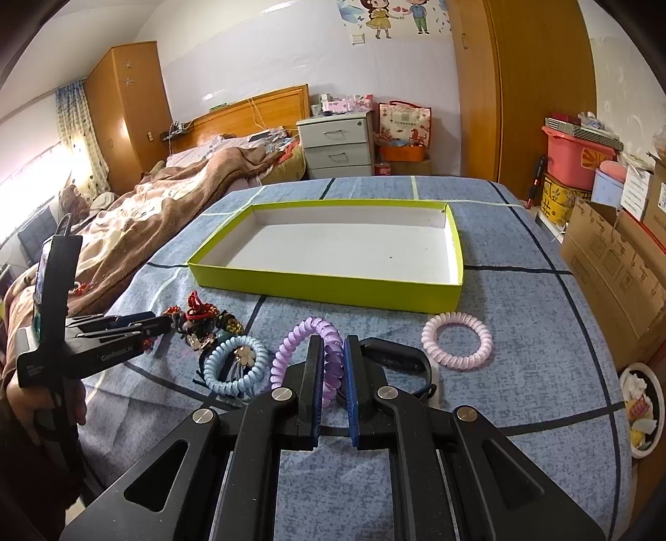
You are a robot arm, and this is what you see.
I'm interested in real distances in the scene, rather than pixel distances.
The segment joining pixel [229, 187] and pixel [422, 121] has a length of 125.9 cm.
Out of pixel [229, 187] and pixel [235, 350], the one further from the camera is pixel [229, 187].
The actual distance between pixel [226, 133] and pixel [235, 350] is close to 213.2 cm.
Comparing pixel [484, 165] with pixel [413, 113], the nearer to the camera is pixel [484, 165].
